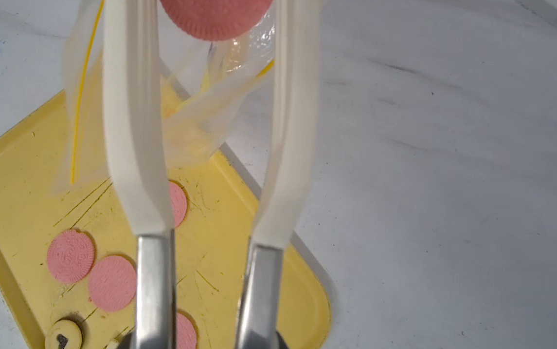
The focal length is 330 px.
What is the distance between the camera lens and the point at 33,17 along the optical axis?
11.80 inches

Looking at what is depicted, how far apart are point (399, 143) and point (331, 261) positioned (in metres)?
0.12

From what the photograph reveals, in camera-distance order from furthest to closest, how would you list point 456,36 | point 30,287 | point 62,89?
point 456,36, point 62,89, point 30,287

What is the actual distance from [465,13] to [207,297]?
1.176 ft

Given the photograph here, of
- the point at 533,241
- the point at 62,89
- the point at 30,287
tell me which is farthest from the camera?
the point at 533,241

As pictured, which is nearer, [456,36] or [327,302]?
[327,302]

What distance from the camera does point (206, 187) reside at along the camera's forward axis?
29.2 centimetres

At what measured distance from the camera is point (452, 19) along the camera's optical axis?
37.0cm

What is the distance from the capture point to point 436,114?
13.56 inches

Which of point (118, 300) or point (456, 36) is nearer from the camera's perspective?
point (118, 300)

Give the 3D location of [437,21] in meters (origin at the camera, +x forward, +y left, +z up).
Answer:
(0.366, -0.151, 0.142)

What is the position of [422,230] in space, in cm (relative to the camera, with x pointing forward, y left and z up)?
(31.9, -11.7, -4.4)

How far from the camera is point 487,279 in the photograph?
12.56 inches

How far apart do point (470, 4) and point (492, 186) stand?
0.568ft

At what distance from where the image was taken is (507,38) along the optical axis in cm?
37.3

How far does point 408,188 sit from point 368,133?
5.6cm

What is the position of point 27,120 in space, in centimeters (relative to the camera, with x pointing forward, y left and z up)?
(26.9, 24.2, 4.9)

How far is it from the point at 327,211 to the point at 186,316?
14.9 centimetres

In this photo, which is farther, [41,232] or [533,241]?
[533,241]

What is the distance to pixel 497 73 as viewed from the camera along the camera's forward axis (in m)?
0.36

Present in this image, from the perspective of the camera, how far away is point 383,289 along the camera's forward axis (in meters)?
0.30

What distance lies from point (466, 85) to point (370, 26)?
10.2 cm

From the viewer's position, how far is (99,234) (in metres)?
0.27
